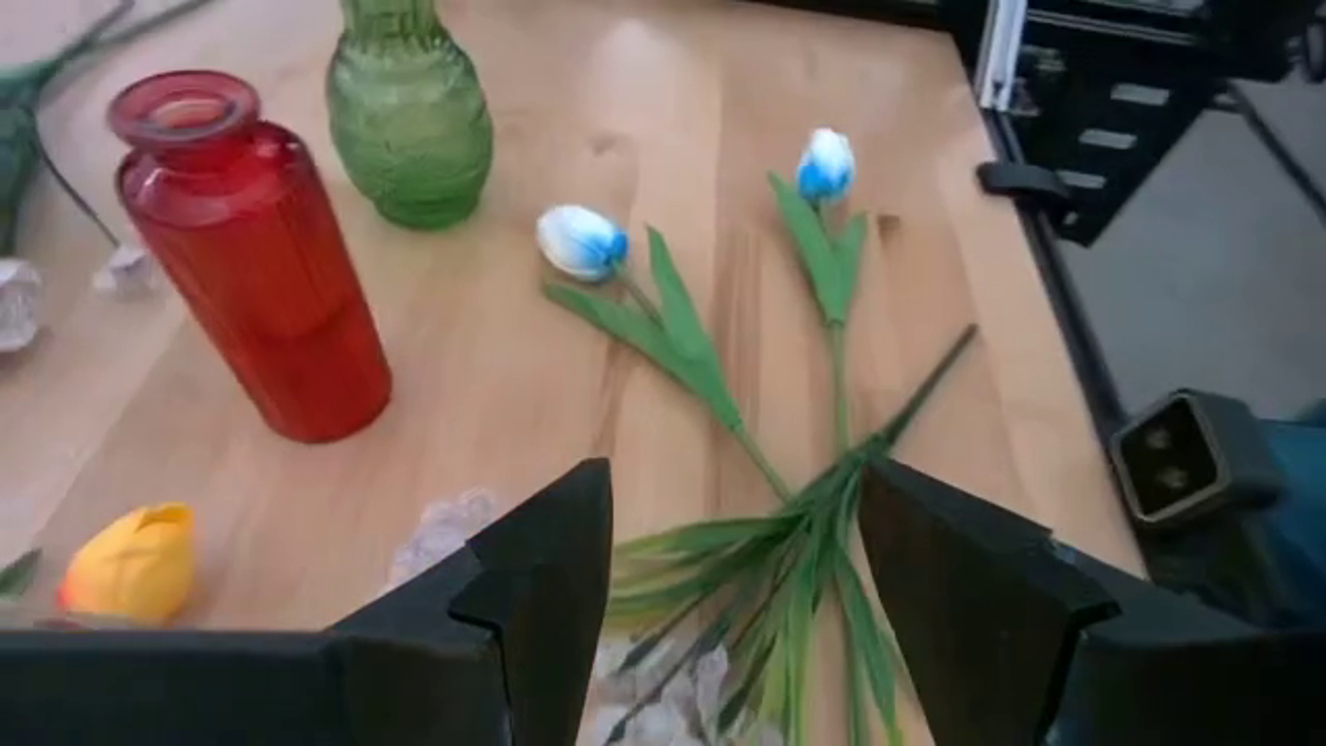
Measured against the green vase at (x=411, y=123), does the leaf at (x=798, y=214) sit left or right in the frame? right
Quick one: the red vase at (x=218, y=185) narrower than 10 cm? yes
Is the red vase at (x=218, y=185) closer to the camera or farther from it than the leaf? closer
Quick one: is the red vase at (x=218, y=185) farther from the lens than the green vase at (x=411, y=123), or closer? closer
